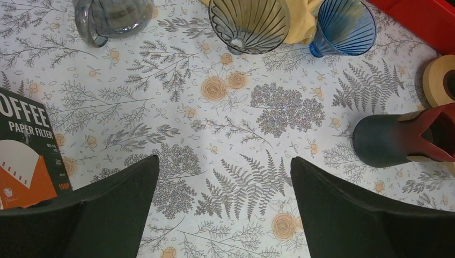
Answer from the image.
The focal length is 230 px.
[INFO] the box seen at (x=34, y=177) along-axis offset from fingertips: 1.4 inches
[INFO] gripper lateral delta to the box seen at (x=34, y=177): left by 8.1 inches
